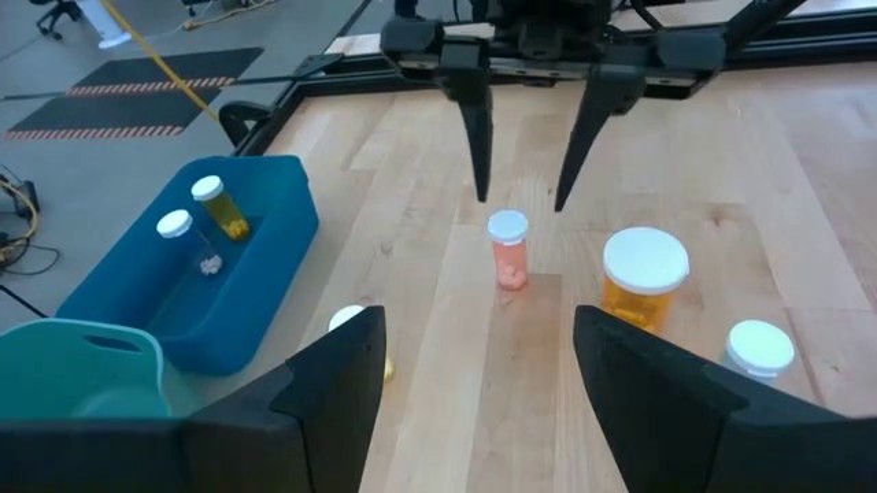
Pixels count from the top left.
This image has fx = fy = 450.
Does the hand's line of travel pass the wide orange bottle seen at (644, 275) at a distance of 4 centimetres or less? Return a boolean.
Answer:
False
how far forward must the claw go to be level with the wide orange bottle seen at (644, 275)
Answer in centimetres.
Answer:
Approx. 12.8 centimetres
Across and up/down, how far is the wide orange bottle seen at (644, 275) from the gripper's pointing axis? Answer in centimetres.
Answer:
10.1 centimetres right, 4.1 centimetres down
